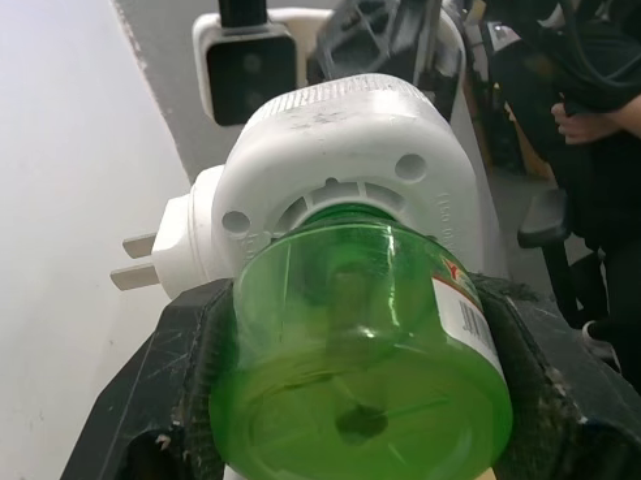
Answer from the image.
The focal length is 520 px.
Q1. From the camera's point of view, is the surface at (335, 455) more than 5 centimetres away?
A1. yes

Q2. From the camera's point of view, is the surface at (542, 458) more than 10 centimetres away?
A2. no

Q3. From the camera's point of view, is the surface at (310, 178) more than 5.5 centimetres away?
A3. yes

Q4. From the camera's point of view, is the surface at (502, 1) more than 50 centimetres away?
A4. no

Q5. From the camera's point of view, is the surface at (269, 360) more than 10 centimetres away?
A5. no

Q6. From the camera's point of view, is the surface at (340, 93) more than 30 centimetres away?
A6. no

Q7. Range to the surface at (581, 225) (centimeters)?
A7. 98.4

